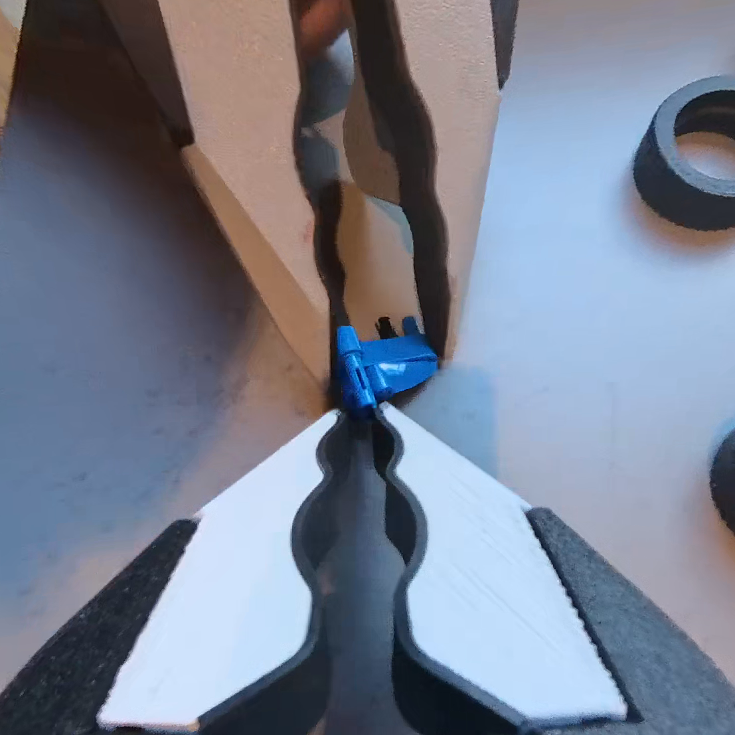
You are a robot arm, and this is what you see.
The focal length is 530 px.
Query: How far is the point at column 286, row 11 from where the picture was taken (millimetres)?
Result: 121 millimetres
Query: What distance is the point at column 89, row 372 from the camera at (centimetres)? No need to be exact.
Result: 17 centimetres
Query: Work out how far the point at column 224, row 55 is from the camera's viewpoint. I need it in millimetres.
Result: 118 millimetres
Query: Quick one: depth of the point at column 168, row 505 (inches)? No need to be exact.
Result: 6 inches
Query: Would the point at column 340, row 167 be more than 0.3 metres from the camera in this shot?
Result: no
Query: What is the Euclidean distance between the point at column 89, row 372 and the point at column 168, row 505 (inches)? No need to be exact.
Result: 2 inches
